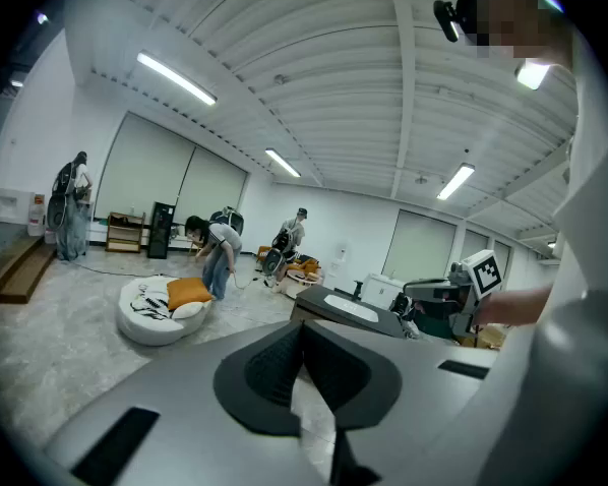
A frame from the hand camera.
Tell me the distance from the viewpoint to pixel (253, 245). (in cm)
Pixel (253, 245) sits about 512 cm away.

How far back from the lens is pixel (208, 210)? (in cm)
365 cm or so.

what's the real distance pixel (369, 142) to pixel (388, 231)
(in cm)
Just about 220 cm.

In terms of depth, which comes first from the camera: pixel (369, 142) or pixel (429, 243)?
That would be pixel (369, 142).

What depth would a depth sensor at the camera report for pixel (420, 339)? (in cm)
Roughly 221 cm from the viewpoint.

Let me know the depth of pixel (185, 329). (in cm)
94 cm from the camera.

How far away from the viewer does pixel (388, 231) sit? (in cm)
Maybe 352 cm.

